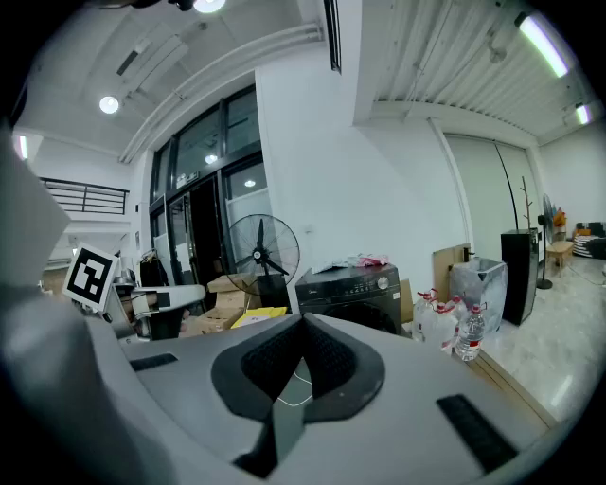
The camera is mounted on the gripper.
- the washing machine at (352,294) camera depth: 71 centimetres
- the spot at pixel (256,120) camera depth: 197 centimetres
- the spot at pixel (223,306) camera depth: 152 centimetres
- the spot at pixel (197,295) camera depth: 16 centimetres
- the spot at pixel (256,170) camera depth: 198 centimetres
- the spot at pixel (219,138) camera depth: 204 centimetres
